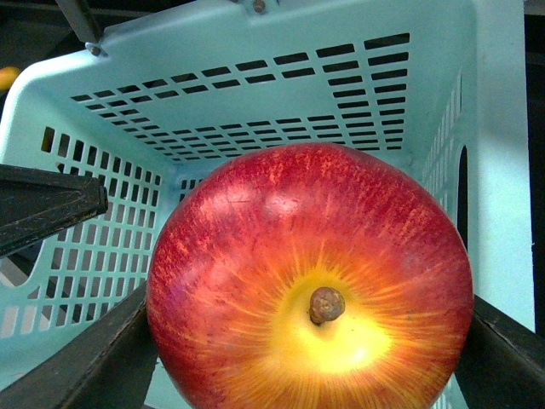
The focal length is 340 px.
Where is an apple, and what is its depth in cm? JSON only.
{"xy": [312, 265], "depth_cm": 6.6}
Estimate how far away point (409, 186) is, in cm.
7.2
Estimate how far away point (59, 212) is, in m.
0.128
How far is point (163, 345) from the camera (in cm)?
7.2
